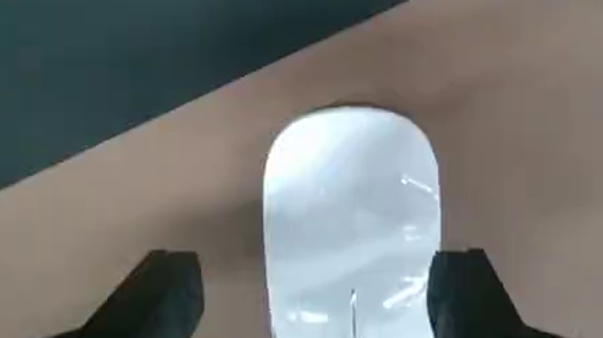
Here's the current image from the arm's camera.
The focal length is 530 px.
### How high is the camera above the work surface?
17.3 cm

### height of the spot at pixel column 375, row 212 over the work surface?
1.5 cm

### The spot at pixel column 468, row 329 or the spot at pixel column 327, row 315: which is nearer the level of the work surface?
the spot at pixel column 327, row 315

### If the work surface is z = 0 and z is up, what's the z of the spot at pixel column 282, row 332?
1.6 cm

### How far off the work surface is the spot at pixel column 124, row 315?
8.4 cm

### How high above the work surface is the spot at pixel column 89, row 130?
0.0 cm

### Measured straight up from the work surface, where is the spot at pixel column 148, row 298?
7.7 cm

